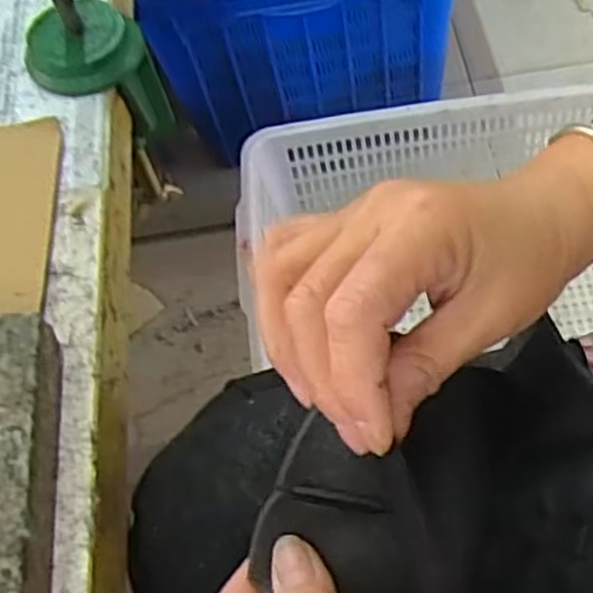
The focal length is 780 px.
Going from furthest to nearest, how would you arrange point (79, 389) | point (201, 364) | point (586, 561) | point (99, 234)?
point (201, 364)
point (99, 234)
point (79, 389)
point (586, 561)

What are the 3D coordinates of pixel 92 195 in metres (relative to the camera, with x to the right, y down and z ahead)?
(-0.099, -0.049, 0.403)

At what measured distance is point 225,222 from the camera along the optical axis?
132.2 centimetres

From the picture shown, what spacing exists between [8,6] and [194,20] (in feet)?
2.002

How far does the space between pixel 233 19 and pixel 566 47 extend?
687 millimetres

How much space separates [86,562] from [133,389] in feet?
2.956

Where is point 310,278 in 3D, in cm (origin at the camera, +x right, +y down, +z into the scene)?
(0.5, -0.6, 26.7)

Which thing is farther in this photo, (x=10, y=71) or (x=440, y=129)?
(x=440, y=129)

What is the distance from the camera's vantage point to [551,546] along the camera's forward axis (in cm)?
27.1

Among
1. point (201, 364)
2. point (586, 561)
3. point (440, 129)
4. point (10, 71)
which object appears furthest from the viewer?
point (201, 364)

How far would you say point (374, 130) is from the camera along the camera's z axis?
108.5 cm

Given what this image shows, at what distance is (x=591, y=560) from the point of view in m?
0.252

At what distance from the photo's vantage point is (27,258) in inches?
15.16

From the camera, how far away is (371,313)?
0.793ft

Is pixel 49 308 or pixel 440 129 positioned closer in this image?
pixel 49 308

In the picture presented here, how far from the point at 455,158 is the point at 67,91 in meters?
0.815

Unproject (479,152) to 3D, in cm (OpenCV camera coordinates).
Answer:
(27.7, -21.8, 116.6)

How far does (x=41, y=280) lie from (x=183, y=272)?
0.913m

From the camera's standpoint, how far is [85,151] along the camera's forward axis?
1.373ft

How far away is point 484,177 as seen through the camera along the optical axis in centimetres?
120.1

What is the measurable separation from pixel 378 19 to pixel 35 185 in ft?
2.652

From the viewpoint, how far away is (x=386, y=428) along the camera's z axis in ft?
0.817

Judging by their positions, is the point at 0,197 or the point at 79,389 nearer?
the point at 79,389
